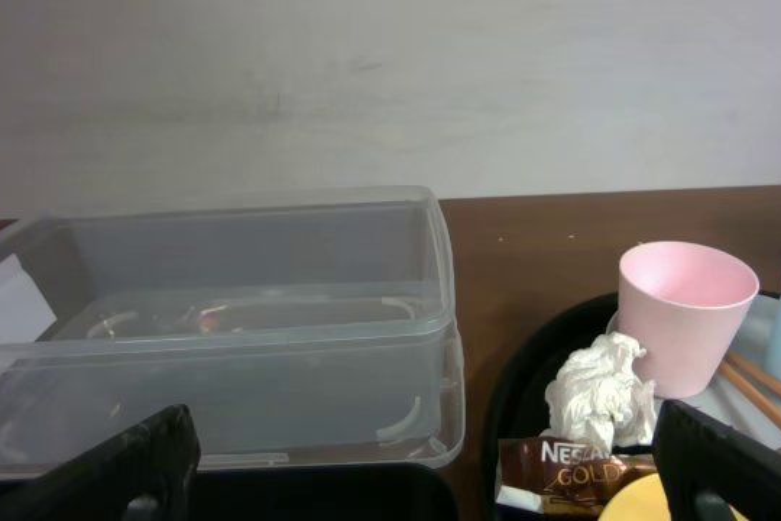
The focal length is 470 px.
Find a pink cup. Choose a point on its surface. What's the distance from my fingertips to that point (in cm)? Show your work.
Where the fingertips would meet: at (424, 427), depth ≈ 9.5 cm
Pink cup: at (690, 287), depth ≈ 31.7 cm
Ahead = object depth − fingertip depth = 31.7 − 9.5 = 22.2 cm
Right of the fingertips ≈ 17.8 cm
Down from the fingertips ≈ -1.6 cm
Straight-line distance = √(ahead² + right² + down²) = √(22.2² + 17.8² + (-1.6)²) = 28.5 cm
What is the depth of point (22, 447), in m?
0.29
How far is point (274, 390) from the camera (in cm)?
26.1
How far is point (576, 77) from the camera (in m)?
0.56
